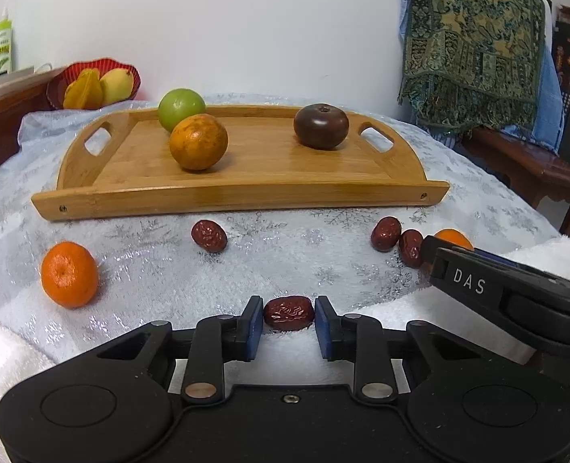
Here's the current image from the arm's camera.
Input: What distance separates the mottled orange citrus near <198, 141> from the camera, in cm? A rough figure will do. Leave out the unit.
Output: 25
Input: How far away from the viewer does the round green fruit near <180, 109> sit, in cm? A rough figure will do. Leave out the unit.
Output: 31
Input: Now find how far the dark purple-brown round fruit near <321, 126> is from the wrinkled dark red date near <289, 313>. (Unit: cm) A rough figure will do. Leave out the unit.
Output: 25
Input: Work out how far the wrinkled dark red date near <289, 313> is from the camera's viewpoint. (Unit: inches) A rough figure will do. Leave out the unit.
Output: 5
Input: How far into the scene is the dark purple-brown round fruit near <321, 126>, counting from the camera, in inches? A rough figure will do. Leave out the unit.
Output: 13
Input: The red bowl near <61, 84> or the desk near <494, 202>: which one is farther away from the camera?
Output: red bowl
